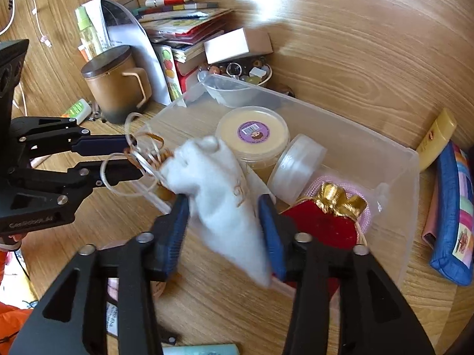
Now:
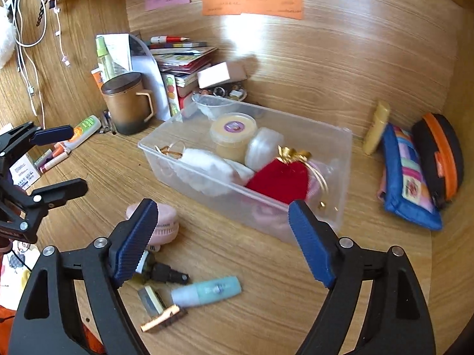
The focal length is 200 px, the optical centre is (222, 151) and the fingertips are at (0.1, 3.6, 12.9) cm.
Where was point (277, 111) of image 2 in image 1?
[317, 108]
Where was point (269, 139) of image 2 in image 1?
[308, 156]
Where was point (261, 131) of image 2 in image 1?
[296, 142]
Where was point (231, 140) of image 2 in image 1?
[250, 157]
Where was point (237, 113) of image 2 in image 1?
[258, 108]
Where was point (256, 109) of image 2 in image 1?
[286, 100]
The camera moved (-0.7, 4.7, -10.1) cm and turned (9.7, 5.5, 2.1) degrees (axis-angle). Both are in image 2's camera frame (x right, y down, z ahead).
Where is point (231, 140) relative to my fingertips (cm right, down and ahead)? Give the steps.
Match in image 1: (250, 157)
Lens distortion: small
Corrected for the turn = (250, 157) rotated by (-9.7, -5.5, -2.1) degrees = (232, 191)
Disparity in y = 191 - 140 = 51 px
Pixels from centre = 191 - 151 = 40 px
Depth = (focal length * move down - pixels from centre * move ahead) / disparity = (200 * 4.7 - 40 * (-10.1)) / 51 = (940 - (-404)) / 51 = 1344 / 51 = 26.4 cm
Right of the camera = (x - centre x) * depth / focal length = (231 - 222) * 26.4 / 200 = 1.2 cm
Down from the camera = (y - centre y) * depth / focal length = (140 - 151) * 26.4 / 200 = -1.5 cm
From the fingertips = (right, down, depth) - fingertips = (1.2, -1.5, 26.4) - (0.1, 3.6, 12.9) = (1.1, -5.1, 13.5) cm
Between the fingers? no
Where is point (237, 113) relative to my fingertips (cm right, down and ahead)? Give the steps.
Match in image 1: (258, 108)
Lens distortion: small
Corrected for the turn = (258, 108) rotated by (-9.7, -5.5, -2.1) degrees = (237, 142)
Disparity in y = 142 - 113 = 29 px
Pixels from centre = 142 - 151 = -9 px
Depth = (focal length * move down - pixels from centre * move ahead) / disparity = (200 * 4.7 - (-9) * (-10.1)) / 29 = (940 - 90.9) / 29 = 849.1 / 29 = 29.3 cm
Right of the camera = (x - centre x) * depth / focal length = (237 - 222) * 29.3 / 200 = 2.2 cm
Down from the camera = (y - centre y) * depth / focal length = (113 - 151) * 29.3 / 200 = -5.6 cm
From the fingertips = (right, down, depth) - fingertips = (2.2, -5.6, 29.3) - (0.1, 3.6, 12.9) = (2.1, -9.2, 16.4) cm
Between the fingers? no
